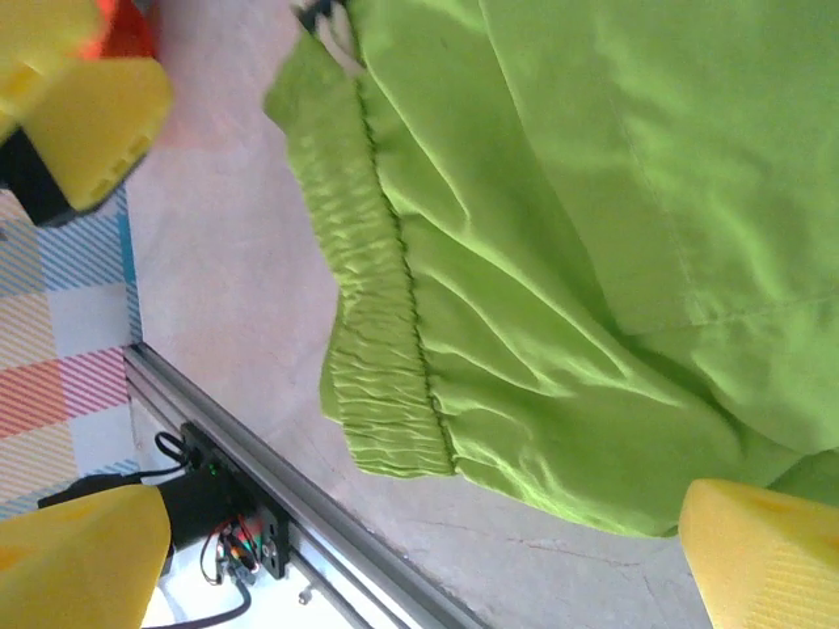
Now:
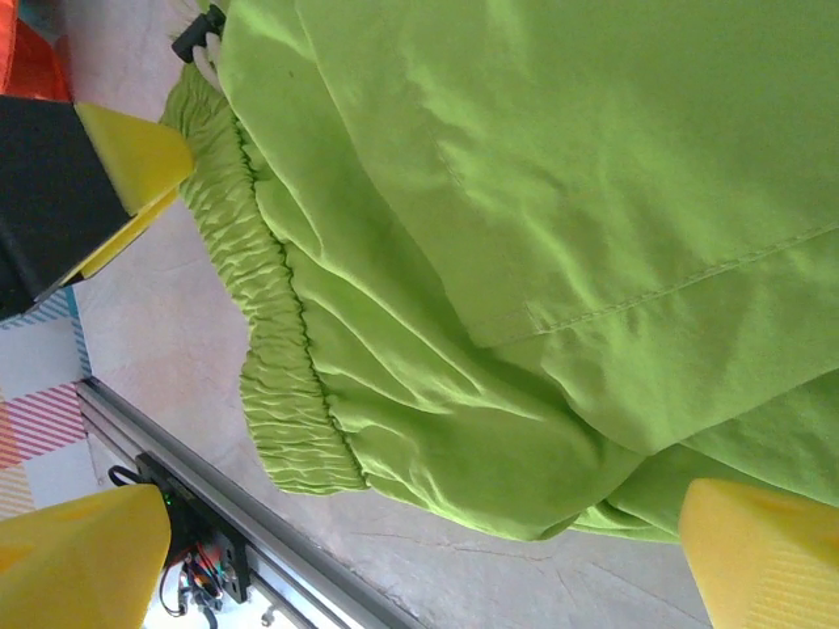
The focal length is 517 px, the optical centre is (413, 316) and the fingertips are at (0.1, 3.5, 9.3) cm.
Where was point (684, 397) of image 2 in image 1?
out of view
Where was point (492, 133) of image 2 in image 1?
[693, 108]
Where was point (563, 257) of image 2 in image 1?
[750, 244]
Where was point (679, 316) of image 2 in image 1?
out of view
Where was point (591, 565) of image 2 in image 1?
[686, 576]
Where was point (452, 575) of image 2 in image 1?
[521, 572]
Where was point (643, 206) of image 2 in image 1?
out of view
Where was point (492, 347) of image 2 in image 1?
[640, 335]
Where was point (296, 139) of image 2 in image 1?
[444, 110]
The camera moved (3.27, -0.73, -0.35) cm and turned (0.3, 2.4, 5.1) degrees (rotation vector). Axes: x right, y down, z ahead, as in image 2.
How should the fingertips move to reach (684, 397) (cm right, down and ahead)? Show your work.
Same point in image 1: out of view, so can't triangulate
Depth by eye ~ 11.3 cm
Right of the camera = (x - centre x) * depth / focal length = (684 - 413) * 11.3 / 517 = 5.9 cm
Down from the camera = (y - centre y) * depth / focal length = (397 - 316) * 11.3 / 517 = 1.8 cm
From the fingertips = (right, down, depth) - fingertips = (5.9, 1.8, 11.3) - (0.1, 3.5, 9.3) = (5.8, -1.7, 2.0) cm
Between the fingers? no
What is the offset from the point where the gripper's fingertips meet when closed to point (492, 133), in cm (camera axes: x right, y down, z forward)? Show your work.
Same point in image 1: (693, 108)
Lens distortion: small
Without the rotation = (693, 108) rotated by (-0.3, -2.4, -5.1) degrees = (646, 93)
Parallax in x = 646 - 492 = 154 px
Pixels from centre = 646 - 413 = 233 px
Depth = (focal length * move right - pixels from centre * move ahead) / parallax = (517 * 3.27 - 233 * (-0.35)) / 154 = (1690.59 - (-81.55)) / 154 = 1772.14 / 154 = 11.5 cm
Right of the camera = (x - centre x) * depth / focal length = (492 - 413) * 11.5 / 517 = 1.8 cm
Down from the camera = (y - centre y) * depth / focal length = (133 - 316) * 11.5 / 517 = -4.1 cm
From the fingertips = (right, down, depth) - fingertips = (1.8, -4.1, 11.5) - (0.1, 3.5, 9.3) = (1.7, -7.6, 2.2) cm
Between the fingers? no
